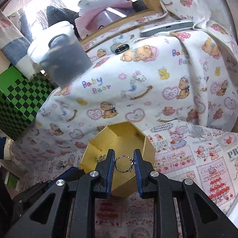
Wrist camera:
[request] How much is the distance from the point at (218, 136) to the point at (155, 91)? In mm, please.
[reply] ~140 millimeters
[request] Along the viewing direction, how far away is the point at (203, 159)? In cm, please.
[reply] ~12.4 centimeters
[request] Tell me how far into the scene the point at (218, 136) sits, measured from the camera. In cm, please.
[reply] ~13.7 centimeters
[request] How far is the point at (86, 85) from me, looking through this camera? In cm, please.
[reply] ~14.8 centimeters
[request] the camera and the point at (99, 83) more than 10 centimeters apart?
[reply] yes
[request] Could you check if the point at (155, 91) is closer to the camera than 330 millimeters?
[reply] yes
